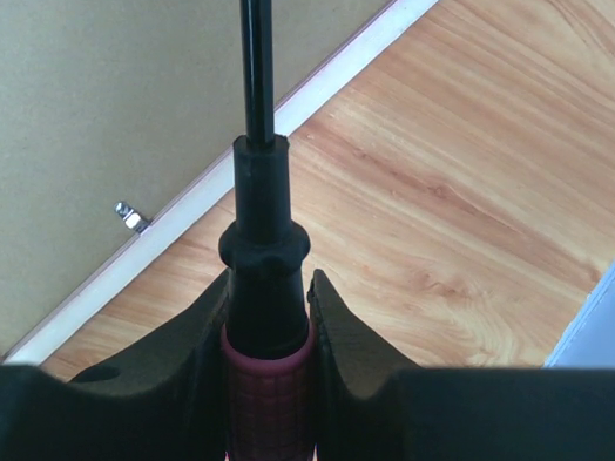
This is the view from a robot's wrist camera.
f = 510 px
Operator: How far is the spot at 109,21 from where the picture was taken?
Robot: 9.2 in.
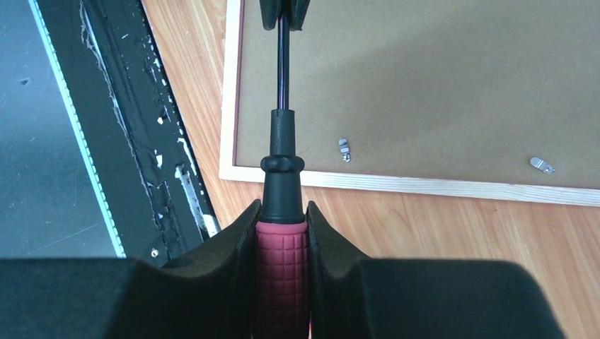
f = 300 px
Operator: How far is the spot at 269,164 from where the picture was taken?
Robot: 4.2 in.
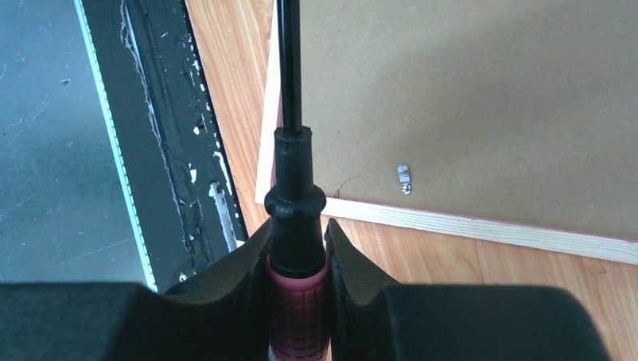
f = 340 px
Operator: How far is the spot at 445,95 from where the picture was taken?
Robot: 10.1 in.
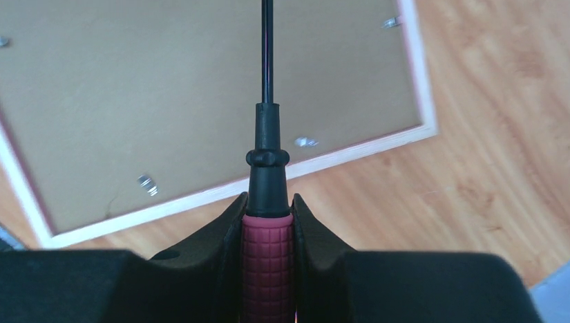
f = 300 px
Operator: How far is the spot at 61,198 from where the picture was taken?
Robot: 12.0 in.
